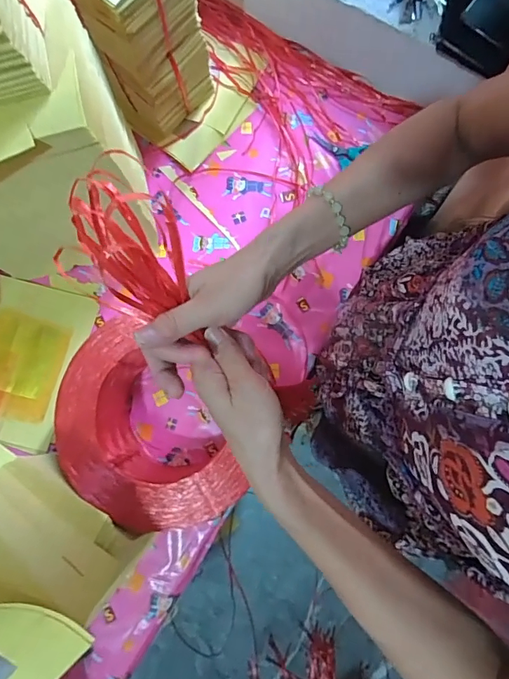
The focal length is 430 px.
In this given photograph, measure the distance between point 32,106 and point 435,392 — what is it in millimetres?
427

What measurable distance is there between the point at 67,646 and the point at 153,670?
1.102 m

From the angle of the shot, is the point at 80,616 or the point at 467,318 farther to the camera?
the point at 80,616

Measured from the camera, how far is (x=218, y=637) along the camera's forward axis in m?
1.322

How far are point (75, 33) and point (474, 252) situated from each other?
0.464 m

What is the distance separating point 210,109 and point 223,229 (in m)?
0.203

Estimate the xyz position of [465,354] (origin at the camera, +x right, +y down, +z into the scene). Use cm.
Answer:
(11.8, 0.7, 24.0)

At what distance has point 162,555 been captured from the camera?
63.4 centimetres

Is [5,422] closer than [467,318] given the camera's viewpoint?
No

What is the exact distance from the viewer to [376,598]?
314 mm

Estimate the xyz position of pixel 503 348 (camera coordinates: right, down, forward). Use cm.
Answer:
(12.6, 0.4, 21.6)

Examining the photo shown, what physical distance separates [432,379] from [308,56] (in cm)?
63.0

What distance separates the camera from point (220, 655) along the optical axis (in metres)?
1.308

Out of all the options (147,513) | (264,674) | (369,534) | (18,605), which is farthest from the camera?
(264,674)

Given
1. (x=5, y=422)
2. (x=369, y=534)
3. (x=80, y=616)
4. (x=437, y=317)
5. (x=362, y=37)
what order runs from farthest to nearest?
(x=5, y=422)
(x=362, y=37)
(x=80, y=616)
(x=369, y=534)
(x=437, y=317)

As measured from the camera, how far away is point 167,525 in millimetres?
530

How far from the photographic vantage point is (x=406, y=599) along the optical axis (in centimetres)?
31.8

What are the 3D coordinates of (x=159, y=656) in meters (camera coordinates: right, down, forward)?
(-0.256, 0.853, 1.301)

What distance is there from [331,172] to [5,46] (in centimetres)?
45.2

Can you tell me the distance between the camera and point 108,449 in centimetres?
55.1

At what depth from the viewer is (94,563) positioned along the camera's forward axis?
1.515ft

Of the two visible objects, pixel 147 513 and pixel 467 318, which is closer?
pixel 467 318

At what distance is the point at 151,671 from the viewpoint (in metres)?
1.296
